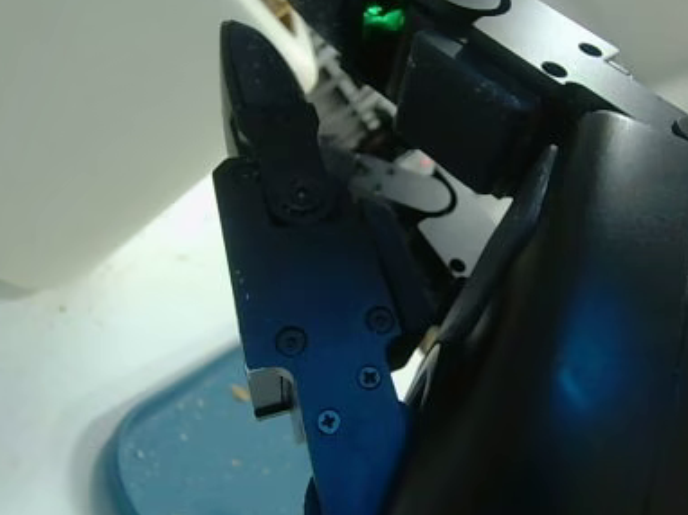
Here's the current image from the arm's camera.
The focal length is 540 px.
Judging from the image, how far is the point at (x=31, y=234) from the point at (x=281, y=384)?
(1) 127 cm (2) 68 cm (3) 20 cm (4) 37 cm
-> (3) 20 cm
Checking: how far is the point at (x=8, y=496) from my camera right now?
(1) 20 cm (2) 34 cm (3) 57 cm (4) 12 cm
-> (1) 20 cm
Is the point at (x=454, y=8) more remote from the camera than the point at (x=117, y=11)?
(1) Yes (2) No
-> (2) No
